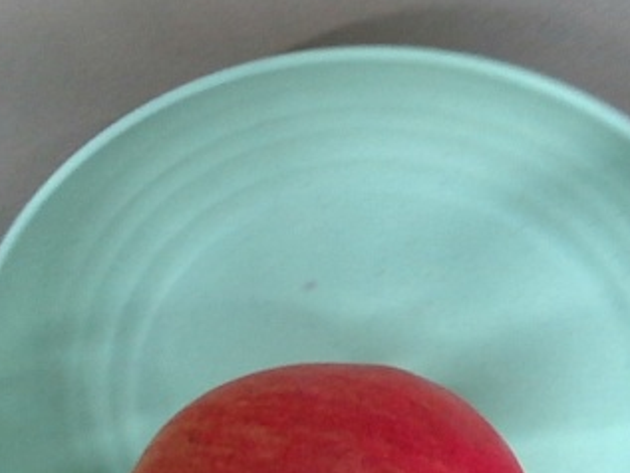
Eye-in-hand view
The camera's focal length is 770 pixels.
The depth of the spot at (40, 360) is 8.8 in.
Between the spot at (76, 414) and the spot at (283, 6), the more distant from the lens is the spot at (76, 414).
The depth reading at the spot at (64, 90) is 8.4 in.
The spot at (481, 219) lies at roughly 8.0 in from the camera.
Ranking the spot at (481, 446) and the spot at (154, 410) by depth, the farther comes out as the spot at (154, 410).
